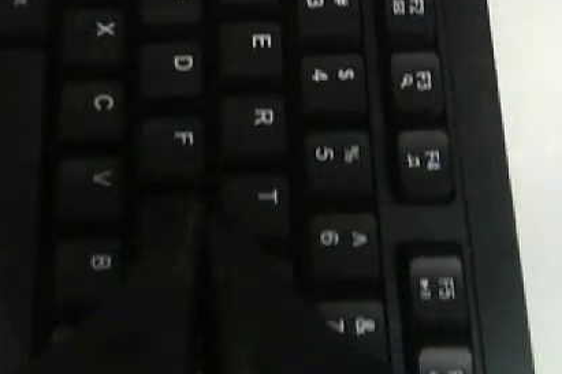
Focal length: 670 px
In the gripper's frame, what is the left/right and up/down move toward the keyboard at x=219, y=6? 0.5 cm to the right and 4.0 cm up
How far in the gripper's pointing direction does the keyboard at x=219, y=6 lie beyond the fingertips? About 5.8 cm
